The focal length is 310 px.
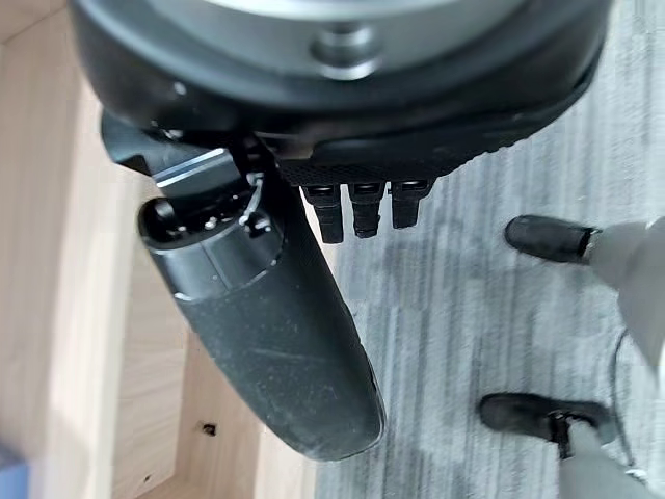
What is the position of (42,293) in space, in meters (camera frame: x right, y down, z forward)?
(-0.307, 0.036, 0.334)

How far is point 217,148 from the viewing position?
0.208 ft

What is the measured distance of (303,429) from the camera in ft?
0.31

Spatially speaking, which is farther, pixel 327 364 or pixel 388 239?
pixel 388 239

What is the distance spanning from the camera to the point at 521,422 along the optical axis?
1.682ft

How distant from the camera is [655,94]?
1.595ft

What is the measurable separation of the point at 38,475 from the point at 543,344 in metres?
0.70

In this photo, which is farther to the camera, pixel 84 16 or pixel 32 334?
pixel 32 334

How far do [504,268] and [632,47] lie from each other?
0.41 metres

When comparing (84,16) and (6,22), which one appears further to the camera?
(6,22)

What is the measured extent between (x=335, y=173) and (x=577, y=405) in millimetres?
633

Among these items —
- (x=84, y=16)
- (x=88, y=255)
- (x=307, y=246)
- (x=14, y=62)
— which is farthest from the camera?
(x=14, y=62)

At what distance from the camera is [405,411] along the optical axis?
0.62 meters

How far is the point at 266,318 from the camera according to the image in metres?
0.08

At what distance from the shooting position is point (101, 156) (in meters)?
0.30

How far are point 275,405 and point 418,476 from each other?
0.67 metres

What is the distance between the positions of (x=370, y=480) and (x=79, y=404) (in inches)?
22.28

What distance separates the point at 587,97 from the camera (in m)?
0.52

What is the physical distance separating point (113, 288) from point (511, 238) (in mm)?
577

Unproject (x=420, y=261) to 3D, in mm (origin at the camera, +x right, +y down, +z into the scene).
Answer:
(175, 4, 620)

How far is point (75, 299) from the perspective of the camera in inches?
12.11

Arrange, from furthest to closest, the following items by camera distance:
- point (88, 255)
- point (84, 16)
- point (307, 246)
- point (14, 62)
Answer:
point (14, 62) > point (88, 255) > point (307, 246) > point (84, 16)

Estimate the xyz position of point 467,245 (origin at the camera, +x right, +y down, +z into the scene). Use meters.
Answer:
(0.252, -0.025, 0.587)
